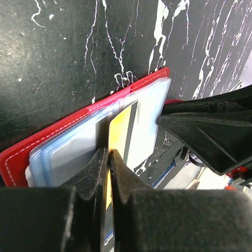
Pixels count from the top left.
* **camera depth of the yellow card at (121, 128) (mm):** 157
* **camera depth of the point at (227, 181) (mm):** 788
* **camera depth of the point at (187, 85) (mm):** 265
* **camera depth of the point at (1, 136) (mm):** 88
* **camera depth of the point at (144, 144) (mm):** 214
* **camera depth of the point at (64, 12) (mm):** 88
